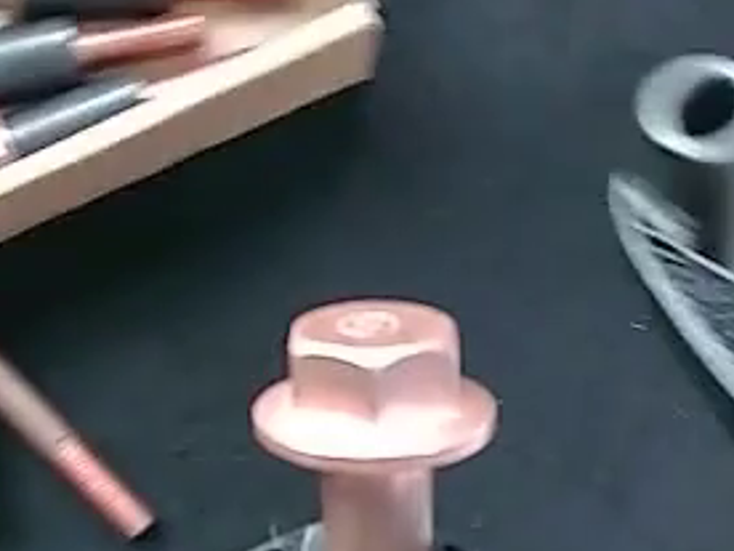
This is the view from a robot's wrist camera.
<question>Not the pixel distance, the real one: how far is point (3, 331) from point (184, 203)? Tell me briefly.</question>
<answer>I get 6 cm.</answer>
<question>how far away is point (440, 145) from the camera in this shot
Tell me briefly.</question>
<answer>It's 33 cm away.</answer>
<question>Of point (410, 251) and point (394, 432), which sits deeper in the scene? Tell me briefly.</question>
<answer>Point (410, 251) is more distant.</answer>
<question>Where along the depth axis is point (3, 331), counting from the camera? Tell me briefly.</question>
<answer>32 cm or so.</answer>
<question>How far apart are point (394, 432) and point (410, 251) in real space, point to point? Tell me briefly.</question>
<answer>It comes to 22 cm.</answer>
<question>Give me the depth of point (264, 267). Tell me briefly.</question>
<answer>I'd estimate 32 cm.</answer>
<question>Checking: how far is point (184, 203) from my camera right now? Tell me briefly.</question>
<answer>I'd estimate 33 cm.</answer>
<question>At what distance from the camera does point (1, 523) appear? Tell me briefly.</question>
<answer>Its depth is about 30 cm.</answer>
